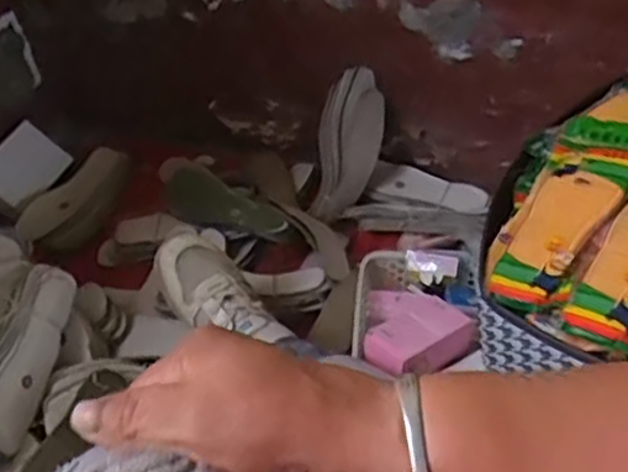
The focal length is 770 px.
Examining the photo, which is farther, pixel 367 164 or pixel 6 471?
pixel 367 164

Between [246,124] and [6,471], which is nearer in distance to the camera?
[6,471]

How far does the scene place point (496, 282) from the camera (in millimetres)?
686

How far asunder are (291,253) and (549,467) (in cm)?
90.3

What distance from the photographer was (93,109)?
4.854ft

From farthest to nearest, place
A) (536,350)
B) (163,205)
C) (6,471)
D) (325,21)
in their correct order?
(163,205) > (325,21) > (6,471) > (536,350)

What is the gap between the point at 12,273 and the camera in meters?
1.01

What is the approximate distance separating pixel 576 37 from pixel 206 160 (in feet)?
2.21

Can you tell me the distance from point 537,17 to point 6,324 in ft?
2.59

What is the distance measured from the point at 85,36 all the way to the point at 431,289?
78.1 centimetres

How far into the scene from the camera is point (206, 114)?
1.39m

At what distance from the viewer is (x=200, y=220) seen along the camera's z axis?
3.792ft

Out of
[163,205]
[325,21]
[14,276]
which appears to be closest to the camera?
[14,276]

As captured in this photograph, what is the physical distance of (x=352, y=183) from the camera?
47.00 inches

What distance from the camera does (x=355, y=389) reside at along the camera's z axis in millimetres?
290

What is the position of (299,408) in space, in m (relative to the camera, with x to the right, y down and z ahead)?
(-0.005, 0.062, 0.279)

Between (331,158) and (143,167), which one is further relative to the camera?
(143,167)

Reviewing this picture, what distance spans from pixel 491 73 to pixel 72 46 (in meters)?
0.75

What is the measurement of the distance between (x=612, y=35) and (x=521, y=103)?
0.17 metres

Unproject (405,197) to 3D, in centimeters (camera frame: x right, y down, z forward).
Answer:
(14.5, -6.2, 121.6)

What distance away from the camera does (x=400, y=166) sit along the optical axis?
1.28 m

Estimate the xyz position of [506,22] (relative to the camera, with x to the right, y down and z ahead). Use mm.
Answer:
(267, -296, 1060)

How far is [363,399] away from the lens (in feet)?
0.94
